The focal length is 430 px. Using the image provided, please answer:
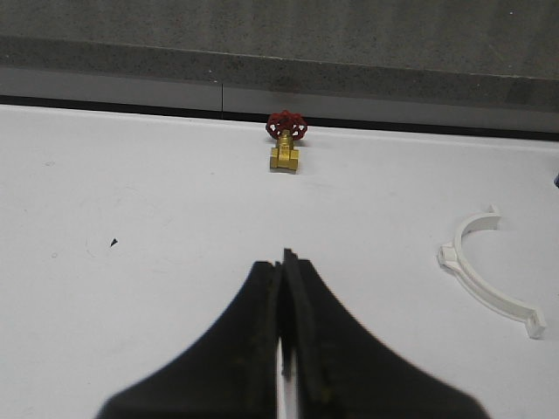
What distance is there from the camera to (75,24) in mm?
542

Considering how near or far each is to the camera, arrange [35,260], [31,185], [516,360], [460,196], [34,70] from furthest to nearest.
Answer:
[34,70] → [460,196] → [31,185] → [35,260] → [516,360]

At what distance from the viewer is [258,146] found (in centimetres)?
55.1

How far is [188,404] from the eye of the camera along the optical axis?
58 millimetres

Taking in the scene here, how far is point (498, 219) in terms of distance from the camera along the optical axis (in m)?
0.463

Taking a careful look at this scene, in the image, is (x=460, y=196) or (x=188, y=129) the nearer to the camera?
(x=460, y=196)

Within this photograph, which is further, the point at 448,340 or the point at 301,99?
the point at 301,99

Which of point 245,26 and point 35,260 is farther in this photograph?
point 245,26

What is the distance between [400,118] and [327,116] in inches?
4.03

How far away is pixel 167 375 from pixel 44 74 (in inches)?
23.03

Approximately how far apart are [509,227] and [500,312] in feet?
0.403

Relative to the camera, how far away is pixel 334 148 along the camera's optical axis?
55.8cm

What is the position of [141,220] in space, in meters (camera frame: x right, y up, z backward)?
(-0.141, -0.031, -0.437)

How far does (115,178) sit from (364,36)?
0.377m

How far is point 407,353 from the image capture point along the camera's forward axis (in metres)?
0.350

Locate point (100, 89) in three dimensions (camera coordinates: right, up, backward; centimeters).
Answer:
(-23.5, 13.2, -56.5)

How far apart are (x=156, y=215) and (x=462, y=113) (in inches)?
16.85

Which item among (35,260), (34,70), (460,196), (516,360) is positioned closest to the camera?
(516,360)

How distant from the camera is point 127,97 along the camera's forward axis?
22.57 inches

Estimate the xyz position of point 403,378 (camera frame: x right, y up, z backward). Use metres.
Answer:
(0.019, -0.029, -0.067)

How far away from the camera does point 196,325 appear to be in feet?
1.157

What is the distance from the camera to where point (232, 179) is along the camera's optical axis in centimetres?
49.7

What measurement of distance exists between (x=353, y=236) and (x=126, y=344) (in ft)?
0.771
